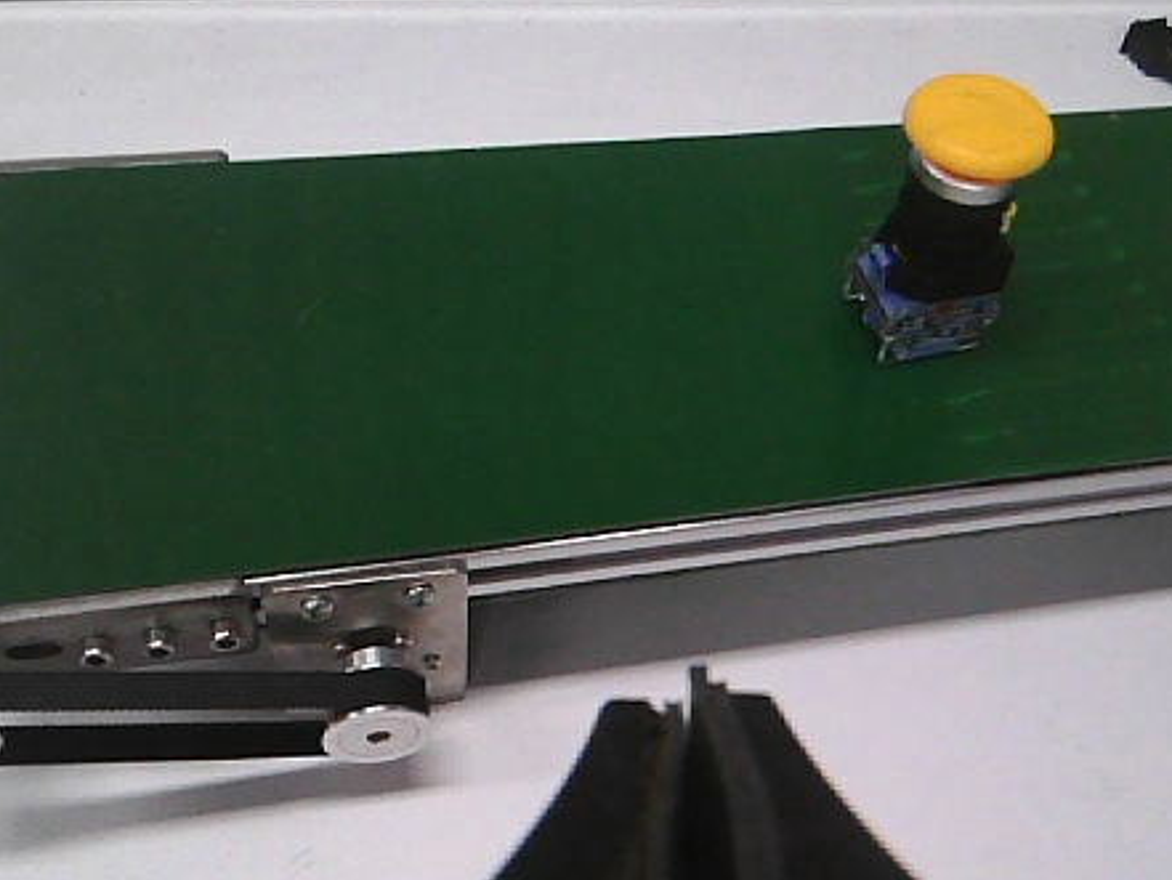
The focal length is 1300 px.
open gripper how much for the yellow button?
Answer:
about 3.7 cm
Which is at less depth: the black plug or the yellow button?
Answer:
the yellow button
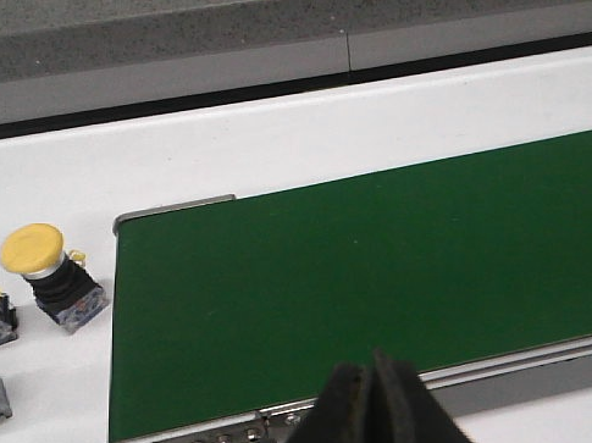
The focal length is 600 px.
open gripper how much for the yellow cap?
Answer:
about 3.6 cm
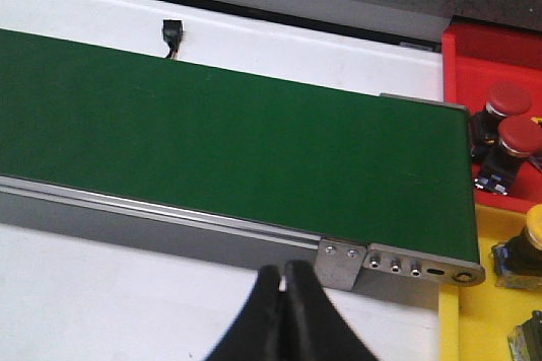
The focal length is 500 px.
open gripper how much for the red button near <521, 133>?
Answer:
about 3.5 cm
